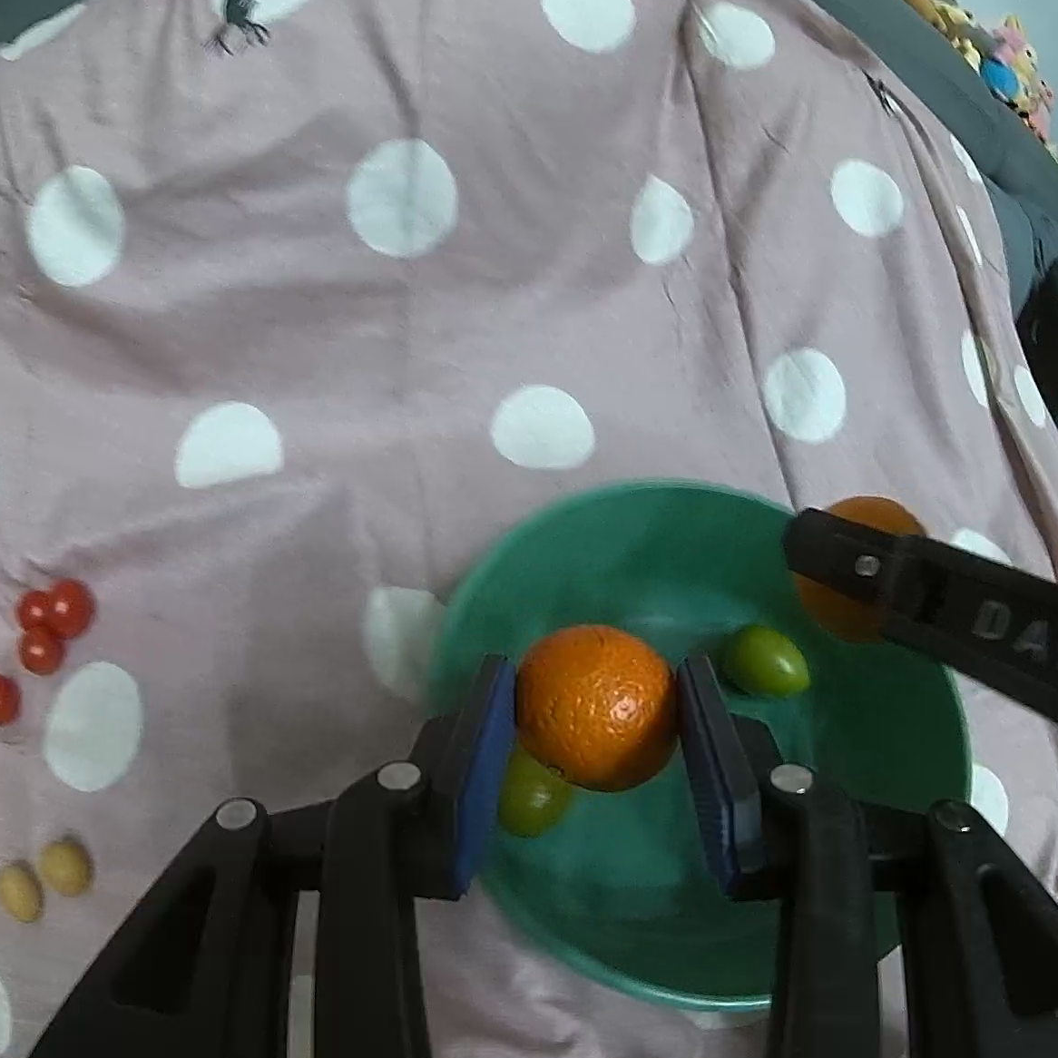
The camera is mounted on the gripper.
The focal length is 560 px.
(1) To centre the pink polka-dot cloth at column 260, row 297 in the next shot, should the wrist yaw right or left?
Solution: left
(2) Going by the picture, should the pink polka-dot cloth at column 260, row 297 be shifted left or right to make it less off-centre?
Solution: right
